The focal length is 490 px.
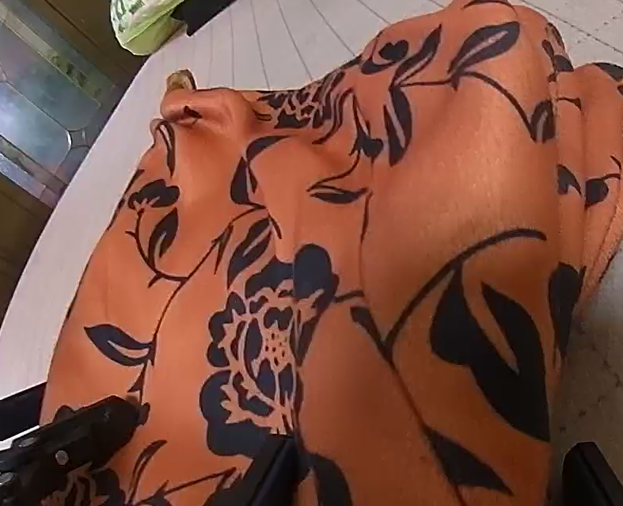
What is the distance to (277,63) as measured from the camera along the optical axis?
41.5 cm

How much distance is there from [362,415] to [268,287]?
0.252 ft

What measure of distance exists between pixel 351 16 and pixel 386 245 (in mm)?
349

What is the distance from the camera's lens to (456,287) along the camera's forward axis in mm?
90

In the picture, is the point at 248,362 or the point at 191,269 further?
the point at 191,269

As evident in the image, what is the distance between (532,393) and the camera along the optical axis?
0.081 metres

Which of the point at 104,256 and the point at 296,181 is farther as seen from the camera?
the point at 104,256

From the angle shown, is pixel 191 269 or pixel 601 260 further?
pixel 191 269

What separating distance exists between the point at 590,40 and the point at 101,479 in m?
0.292

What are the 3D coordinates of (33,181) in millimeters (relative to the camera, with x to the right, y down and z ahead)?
(-682, -187, 1037)

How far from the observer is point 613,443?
0.345 ft

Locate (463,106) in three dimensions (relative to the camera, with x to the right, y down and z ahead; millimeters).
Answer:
(34, -35, 108)

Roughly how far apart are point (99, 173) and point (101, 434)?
1.787 feet

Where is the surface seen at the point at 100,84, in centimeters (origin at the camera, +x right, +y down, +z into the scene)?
(-56.5, -43.9, 113.3)

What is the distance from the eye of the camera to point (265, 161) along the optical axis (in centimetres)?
17.3

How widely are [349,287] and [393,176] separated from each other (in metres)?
0.029

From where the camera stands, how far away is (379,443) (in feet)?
0.268

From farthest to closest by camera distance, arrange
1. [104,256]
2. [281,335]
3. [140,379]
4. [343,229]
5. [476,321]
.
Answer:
[104,256] > [140,379] > [281,335] > [343,229] > [476,321]

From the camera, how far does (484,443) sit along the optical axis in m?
0.077

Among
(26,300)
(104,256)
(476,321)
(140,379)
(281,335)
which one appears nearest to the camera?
(476,321)

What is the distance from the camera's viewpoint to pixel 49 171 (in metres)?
1.064

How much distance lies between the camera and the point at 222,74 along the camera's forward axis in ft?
1.619

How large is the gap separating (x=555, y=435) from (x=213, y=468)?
0.104 meters
